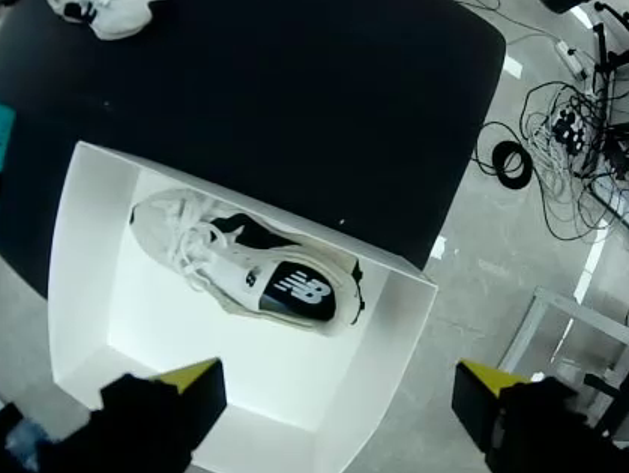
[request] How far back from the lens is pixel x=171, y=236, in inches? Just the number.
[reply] 12.3
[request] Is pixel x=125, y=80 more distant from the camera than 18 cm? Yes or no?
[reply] Yes
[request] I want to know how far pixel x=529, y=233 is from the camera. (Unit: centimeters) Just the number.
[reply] 114.2
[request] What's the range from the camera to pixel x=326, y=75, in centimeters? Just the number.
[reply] 36.7
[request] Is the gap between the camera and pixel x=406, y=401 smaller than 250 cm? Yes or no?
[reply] Yes
